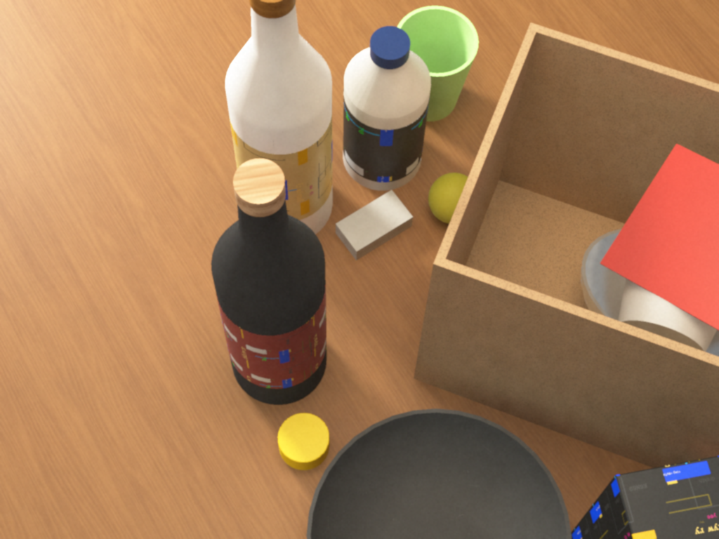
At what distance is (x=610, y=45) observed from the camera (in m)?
1.139

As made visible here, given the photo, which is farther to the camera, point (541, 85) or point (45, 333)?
point (45, 333)

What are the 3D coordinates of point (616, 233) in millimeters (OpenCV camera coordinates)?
(205, -29, 1006)

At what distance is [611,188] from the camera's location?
1.021 metres

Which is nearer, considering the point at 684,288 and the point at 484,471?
the point at 684,288

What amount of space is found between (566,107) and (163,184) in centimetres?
35.0

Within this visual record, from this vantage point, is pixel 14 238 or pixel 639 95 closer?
pixel 639 95

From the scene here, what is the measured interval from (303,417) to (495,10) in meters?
0.431

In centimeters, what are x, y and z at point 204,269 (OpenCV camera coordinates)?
(-12.8, 0.0, 104.1)

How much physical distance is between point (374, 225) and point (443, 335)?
0.168 m

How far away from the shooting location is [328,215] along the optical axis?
1.058 m

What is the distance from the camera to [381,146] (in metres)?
1.005

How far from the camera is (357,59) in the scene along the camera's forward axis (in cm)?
97.3

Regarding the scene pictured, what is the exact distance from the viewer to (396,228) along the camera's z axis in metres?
1.043

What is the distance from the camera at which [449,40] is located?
107.4 cm

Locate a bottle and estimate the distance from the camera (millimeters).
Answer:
(385, 111), 963 millimeters

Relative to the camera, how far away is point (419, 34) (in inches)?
42.11

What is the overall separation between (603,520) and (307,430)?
0.824ft
